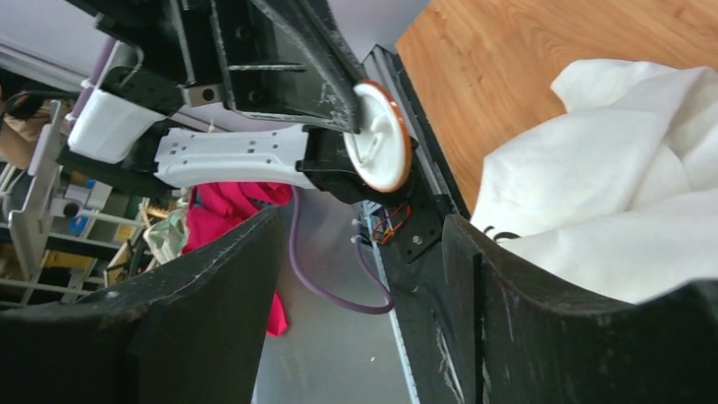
From the jaws, how far left or right is the cloth at pixel column 658, row 231? In m, please. Return JSON. Positive means left.

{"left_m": -0.142}

Would the hand remain short of the cloth at pixel column 658, row 231 following a 0.01 m forward move along its axis? Return JSON.

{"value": true}

